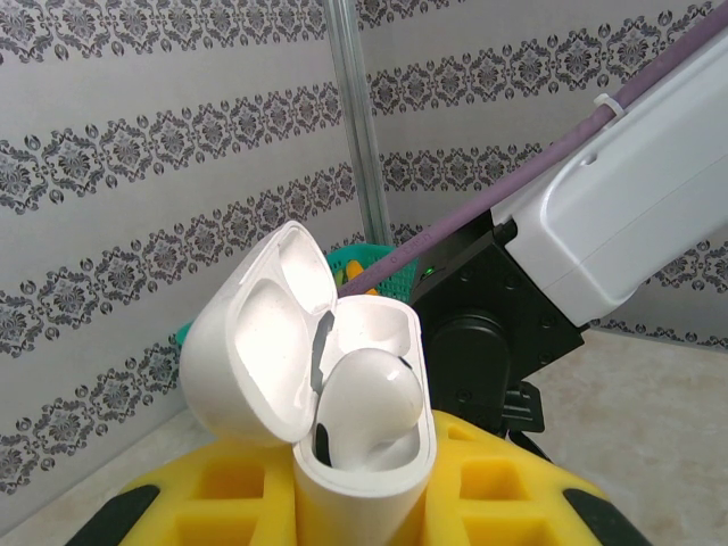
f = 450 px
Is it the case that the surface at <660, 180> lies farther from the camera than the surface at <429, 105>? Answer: no
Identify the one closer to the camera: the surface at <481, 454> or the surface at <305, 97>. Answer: the surface at <481, 454>
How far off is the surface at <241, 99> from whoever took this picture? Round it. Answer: around 63cm
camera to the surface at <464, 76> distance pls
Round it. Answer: around 65cm
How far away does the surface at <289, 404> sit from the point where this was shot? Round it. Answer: around 6cm
